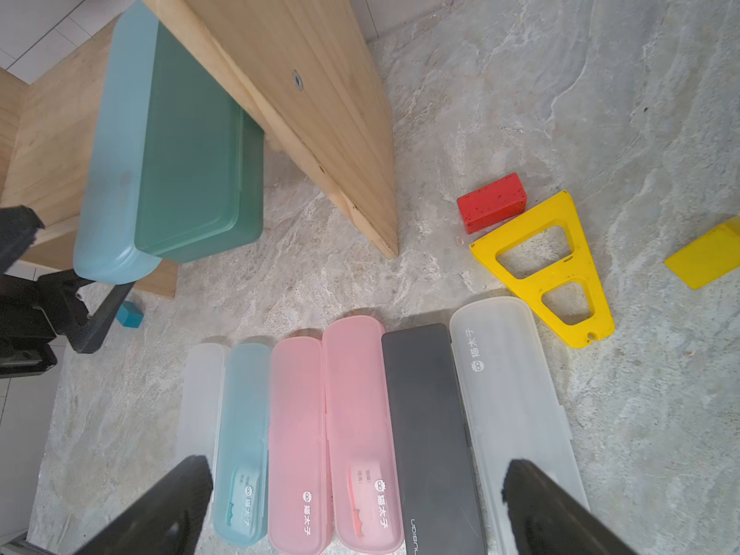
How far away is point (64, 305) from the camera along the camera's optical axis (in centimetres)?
24.9

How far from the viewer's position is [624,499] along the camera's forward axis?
0.248 meters

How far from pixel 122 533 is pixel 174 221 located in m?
0.138

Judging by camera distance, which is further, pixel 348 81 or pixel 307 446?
pixel 307 446

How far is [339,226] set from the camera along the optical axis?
414 millimetres

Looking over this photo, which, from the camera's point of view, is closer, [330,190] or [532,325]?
[330,190]

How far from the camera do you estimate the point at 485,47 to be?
39.3 centimetres

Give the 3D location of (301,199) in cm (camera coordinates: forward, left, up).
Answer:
(45.0, 10.1, 10.4)

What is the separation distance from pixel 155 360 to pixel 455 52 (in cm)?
60.9

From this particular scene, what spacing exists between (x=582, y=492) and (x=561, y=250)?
7.67 inches

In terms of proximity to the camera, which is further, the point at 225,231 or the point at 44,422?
the point at 44,422

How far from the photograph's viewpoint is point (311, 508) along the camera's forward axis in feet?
1.074

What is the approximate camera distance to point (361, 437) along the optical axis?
322 millimetres

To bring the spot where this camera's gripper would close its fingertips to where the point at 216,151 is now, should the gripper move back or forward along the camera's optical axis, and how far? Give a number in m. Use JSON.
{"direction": "forward", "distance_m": 0.067}

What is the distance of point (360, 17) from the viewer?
1.504 ft

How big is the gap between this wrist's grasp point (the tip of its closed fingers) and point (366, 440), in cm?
25.0

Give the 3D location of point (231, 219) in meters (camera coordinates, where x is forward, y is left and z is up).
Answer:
(0.151, 0.069, 0.026)

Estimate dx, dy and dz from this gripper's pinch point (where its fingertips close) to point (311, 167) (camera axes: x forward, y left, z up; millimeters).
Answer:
(117, 36, 123)

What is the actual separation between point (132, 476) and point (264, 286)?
35.3cm

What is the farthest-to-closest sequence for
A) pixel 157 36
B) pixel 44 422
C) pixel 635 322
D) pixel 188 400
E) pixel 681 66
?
pixel 44 422 → pixel 188 400 → pixel 681 66 → pixel 635 322 → pixel 157 36

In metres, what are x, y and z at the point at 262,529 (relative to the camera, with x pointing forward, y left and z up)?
(0.351, 0.129, -0.281)

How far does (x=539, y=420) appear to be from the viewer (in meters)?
0.271

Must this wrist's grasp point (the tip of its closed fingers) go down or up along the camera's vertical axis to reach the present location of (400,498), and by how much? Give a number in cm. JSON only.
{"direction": "down", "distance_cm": 14.0}

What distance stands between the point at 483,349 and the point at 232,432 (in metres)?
0.326

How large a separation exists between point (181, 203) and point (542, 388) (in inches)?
11.90

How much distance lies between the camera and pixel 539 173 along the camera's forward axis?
334mm

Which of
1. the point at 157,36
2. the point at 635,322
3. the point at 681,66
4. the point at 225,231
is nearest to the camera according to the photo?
the point at 225,231
